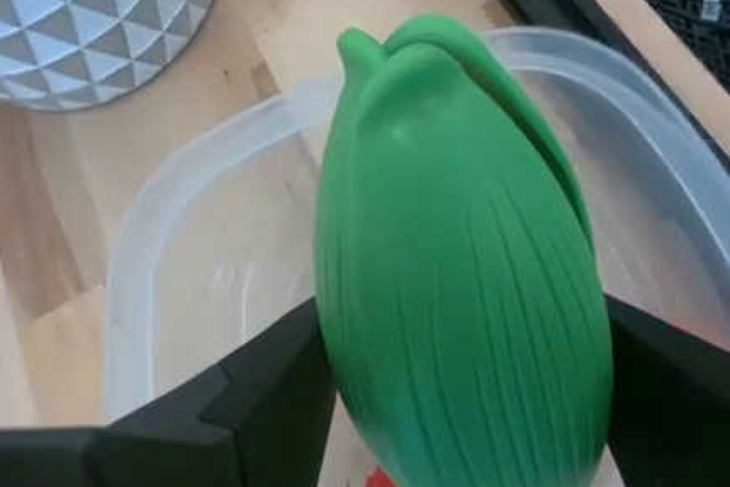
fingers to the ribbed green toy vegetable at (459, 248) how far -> ~41 millimeters
